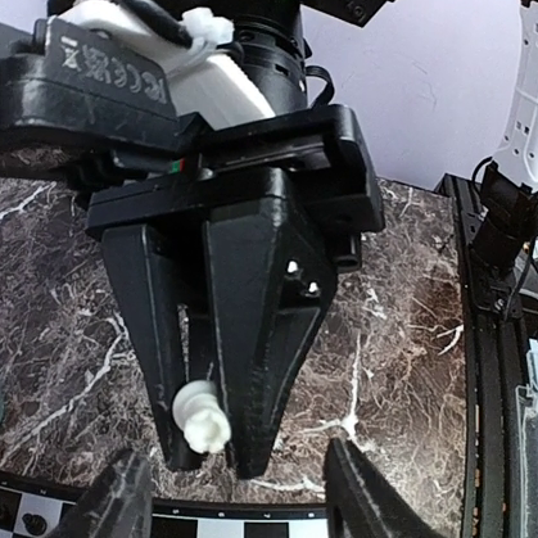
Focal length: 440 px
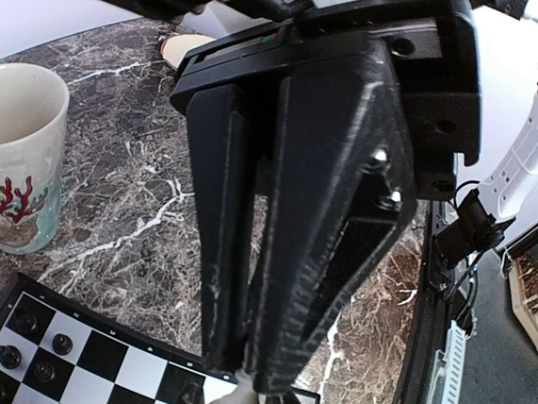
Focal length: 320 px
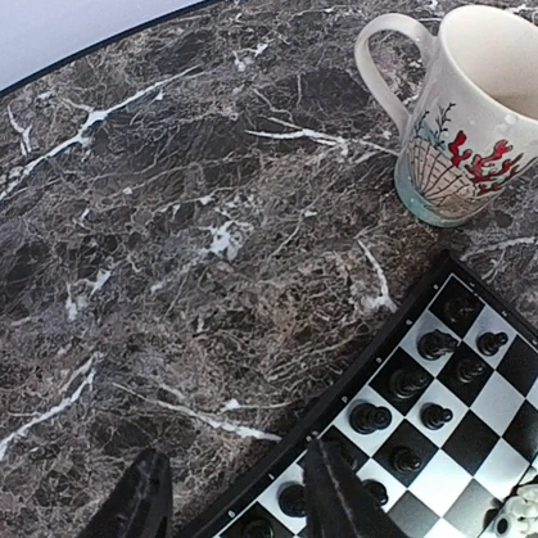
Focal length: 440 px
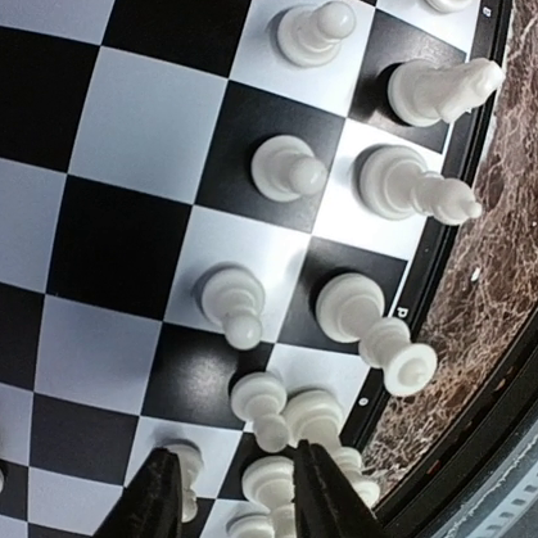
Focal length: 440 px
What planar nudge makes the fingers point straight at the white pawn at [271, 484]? Move the gripper 0.4 inches right and 1.3 inches down.
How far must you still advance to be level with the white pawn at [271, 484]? The white pawn at [271, 484] is 0.6 inches ahead.
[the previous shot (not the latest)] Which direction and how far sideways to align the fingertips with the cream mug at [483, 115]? For the cream mug at [483, 115]: 4.8 inches right.
